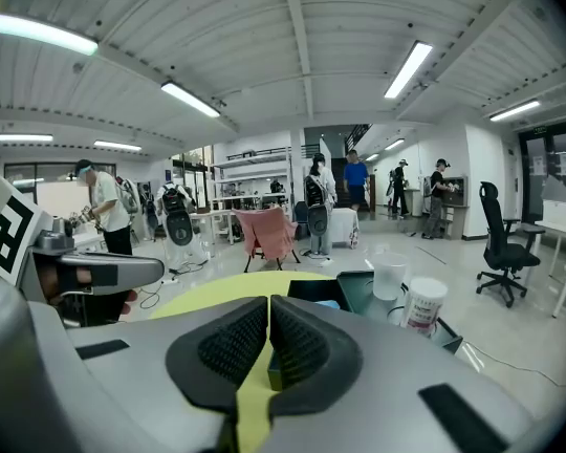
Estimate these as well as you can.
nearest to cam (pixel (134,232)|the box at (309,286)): the box at (309,286)
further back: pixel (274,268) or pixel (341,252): pixel (341,252)
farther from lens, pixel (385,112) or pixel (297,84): pixel (385,112)
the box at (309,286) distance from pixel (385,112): 4.66 metres
